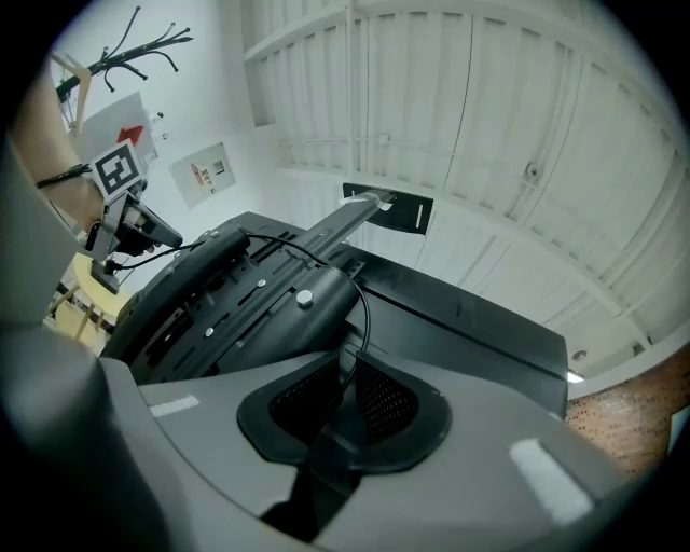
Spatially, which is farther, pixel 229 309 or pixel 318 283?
pixel 229 309

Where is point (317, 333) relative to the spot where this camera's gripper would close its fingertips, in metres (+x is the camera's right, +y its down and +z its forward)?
(-0.015, -0.007, 0.011)

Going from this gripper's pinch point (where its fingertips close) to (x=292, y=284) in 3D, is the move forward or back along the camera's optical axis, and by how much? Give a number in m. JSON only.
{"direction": "forward", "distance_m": 0.090}

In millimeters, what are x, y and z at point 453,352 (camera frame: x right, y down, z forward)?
(155, 115, 197)

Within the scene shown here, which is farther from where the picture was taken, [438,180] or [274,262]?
[438,180]

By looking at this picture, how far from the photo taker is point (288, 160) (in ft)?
6.053

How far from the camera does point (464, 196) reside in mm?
1078

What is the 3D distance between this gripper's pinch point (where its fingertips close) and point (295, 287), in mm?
110

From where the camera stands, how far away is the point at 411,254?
1796 millimetres

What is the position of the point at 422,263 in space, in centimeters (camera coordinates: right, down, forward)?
(88.0, -10.9, 178.4)

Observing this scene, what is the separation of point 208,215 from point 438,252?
8.103 feet

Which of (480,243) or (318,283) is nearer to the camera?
(318,283)

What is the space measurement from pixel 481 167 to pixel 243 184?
2.285 meters

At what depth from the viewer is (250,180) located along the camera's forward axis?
159.4cm

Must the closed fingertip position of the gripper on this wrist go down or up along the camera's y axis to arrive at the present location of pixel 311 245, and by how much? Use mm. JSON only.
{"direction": "up", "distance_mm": 95}

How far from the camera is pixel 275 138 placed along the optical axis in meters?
1.564

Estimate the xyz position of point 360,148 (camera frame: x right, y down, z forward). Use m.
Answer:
(0.133, -1.158, 1.288)

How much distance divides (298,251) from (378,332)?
168 millimetres

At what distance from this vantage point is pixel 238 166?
139.4 cm

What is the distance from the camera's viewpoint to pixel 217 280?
8.65 inches

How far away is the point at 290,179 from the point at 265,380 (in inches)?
92.85

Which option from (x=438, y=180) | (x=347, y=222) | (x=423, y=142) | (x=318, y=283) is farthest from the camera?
(x=438, y=180)

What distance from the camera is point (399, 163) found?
1.212m

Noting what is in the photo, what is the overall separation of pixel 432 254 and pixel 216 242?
5.959ft

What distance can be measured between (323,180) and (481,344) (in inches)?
71.38

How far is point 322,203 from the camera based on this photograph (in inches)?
81.17

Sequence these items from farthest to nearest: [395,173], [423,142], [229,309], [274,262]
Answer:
[395,173]
[423,142]
[274,262]
[229,309]
